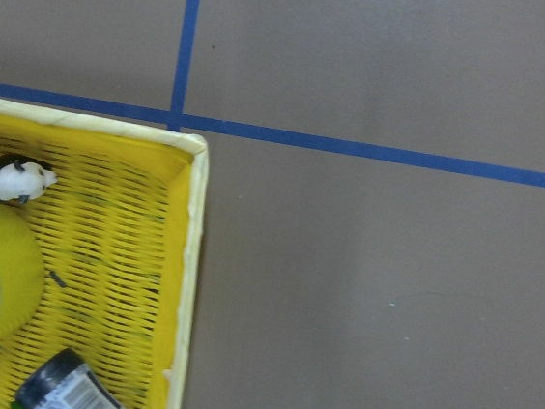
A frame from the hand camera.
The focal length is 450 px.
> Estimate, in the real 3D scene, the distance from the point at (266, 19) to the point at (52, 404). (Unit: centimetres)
30.9
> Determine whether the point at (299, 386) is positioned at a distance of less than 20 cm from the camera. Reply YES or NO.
NO.
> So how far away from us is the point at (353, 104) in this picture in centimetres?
32.4
